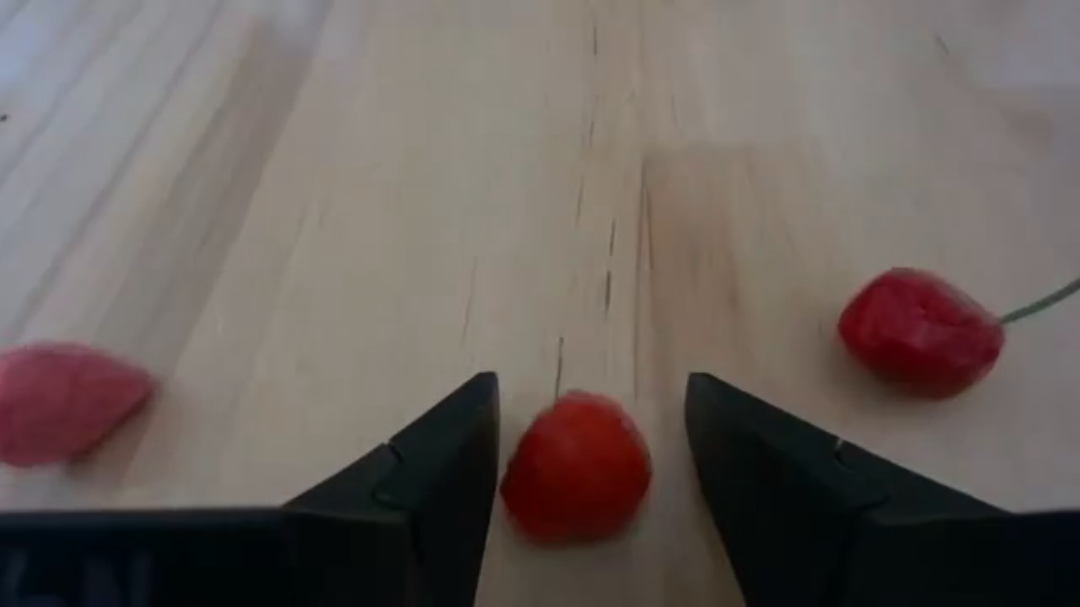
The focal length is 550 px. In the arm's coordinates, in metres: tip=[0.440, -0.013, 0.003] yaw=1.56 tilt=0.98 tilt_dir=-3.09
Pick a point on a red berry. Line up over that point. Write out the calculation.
Red berry: at (577, 469)
Where the gripper would land: (594, 404)
Gap right in the picture ~ -0.004 m
Gap up in the picture ~ -0.016 m
Picture right, in the arm's axes = (cos(yaw), sin(yaw)) = (cos(1.56), sin(1.56)) = (0.011, 1.000)
Picture up, in the arm's axes = (-sin(yaw), cos(yaw)) = (-1.000, 0.011)
Move = gap right * picture right + gap up * picture up = -0.004 * (0.011, 1.000) + (-0.016) * (-1.000, 0.011) = (0.016, -0.004) m
New position = tip + move = (0.440, -0.013) + (0.016, -0.004) = (0.456, -0.017) m
Length of the move = sqrt(0.016**2 + (-0.004)**2) = 0.016 m
Lined up before the move (within 0.02 m)? 0.016 < 0.02, so yes
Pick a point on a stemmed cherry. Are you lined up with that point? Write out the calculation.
Stemmed cherry: at (920, 329)
Where the gripper would land: (594, 404)
Gap right in the picture ~ 0.059 m
Gap up in the picture ~ 0.005 m
Picture right, in the arm's axes = (cos(yaw), sin(yaw)) = (cos(1.56), sin(1.56)) = (0.011, 1.000)
Picture up, in the arm's axes = (-sin(yaw), cos(yaw)) = (-1.000, 0.011)
Move = gap right * picture right + gap up * picture up = 0.059 * (0.011, 1.000) + 0.005 * (-1.000, 0.011) = (-0.004, 0.059) m
New position = tip + move = (0.440, -0.013) + (-0.004, 0.059) = (0.436, 0.046) m
Length of the move = sqrt((-0.004)**2 + 0.059**2) = 0.059 m
Lined up (within 0.02 m)? 0.059 >= 0.02, so no
